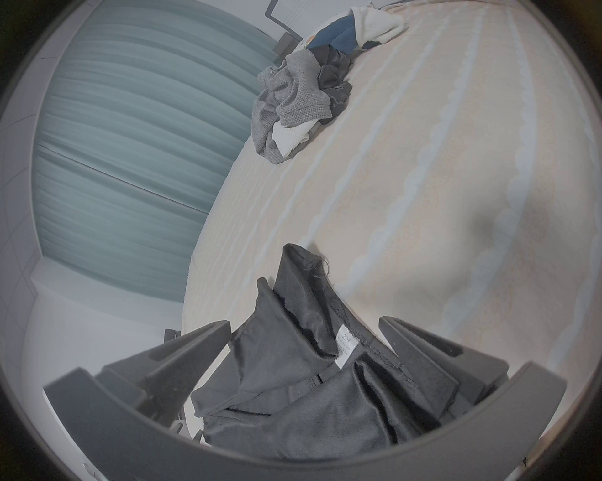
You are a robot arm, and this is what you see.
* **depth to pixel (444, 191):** 9 cm
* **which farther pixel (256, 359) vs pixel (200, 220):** pixel (200, 220)
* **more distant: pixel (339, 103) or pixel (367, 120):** pixel (339, 103)
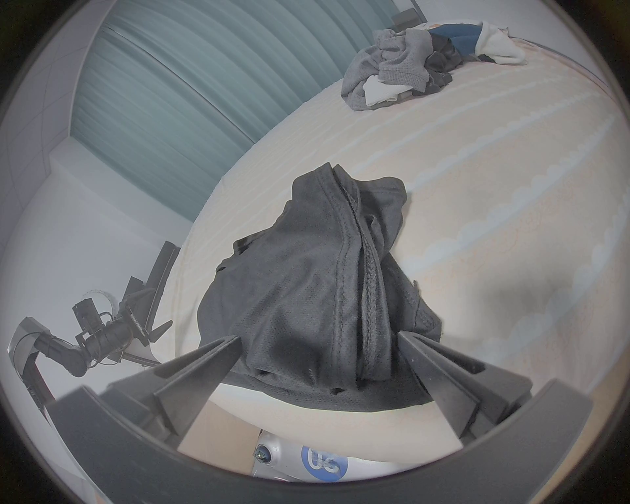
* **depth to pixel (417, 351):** 7 cm
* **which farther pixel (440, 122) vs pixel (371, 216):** pixel (440, 122)
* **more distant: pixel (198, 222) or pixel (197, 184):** pixel (197, 184)
